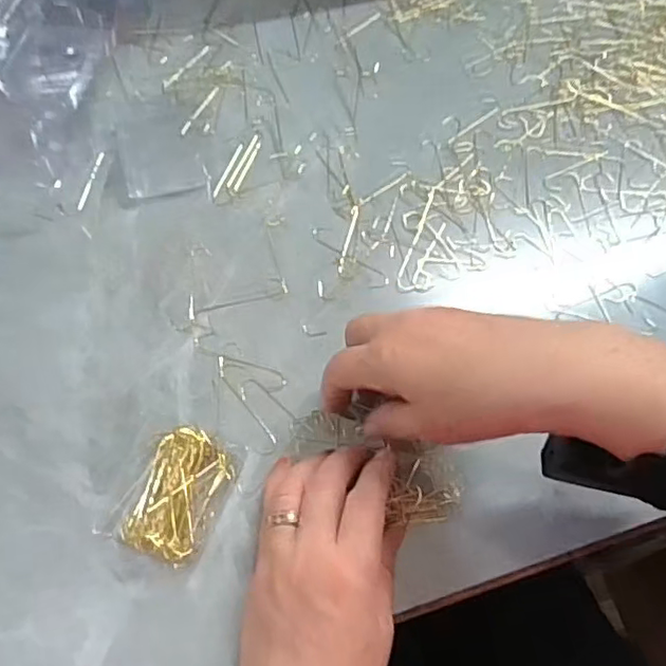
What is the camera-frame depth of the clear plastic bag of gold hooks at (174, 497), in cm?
35.4
